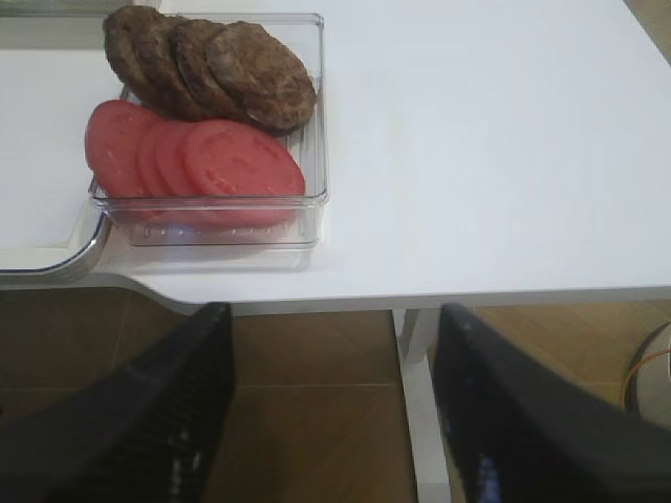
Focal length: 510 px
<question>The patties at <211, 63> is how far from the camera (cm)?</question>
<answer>about 33.0 centimeters</answer>
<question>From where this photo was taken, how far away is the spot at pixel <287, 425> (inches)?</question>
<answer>about 40.2 inches</answer>
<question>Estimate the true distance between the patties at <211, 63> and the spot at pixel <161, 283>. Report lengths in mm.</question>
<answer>about 143 millimeters</answer>
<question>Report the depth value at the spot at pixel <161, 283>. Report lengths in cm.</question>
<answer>about 30.6 centimeters</answer>
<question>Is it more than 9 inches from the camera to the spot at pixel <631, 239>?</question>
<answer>yes</answer>
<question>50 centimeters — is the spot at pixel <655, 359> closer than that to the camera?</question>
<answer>no</answer>
